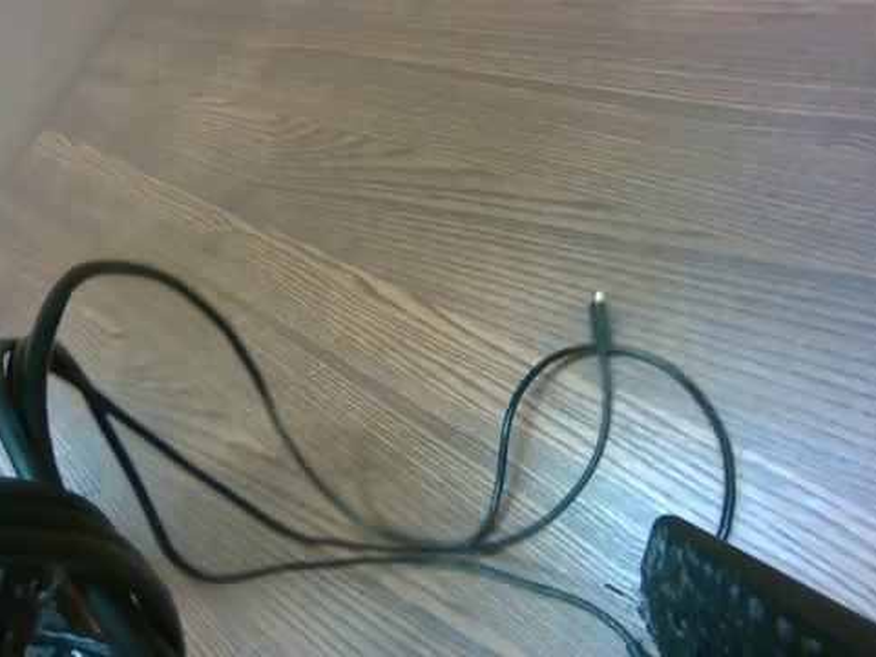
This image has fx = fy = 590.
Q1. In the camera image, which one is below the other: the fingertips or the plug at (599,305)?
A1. the fingertips

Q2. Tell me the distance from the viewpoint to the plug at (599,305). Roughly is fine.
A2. 40 cm

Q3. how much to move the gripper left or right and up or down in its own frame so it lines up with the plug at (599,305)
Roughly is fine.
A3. right 16 cm, down 8 cm

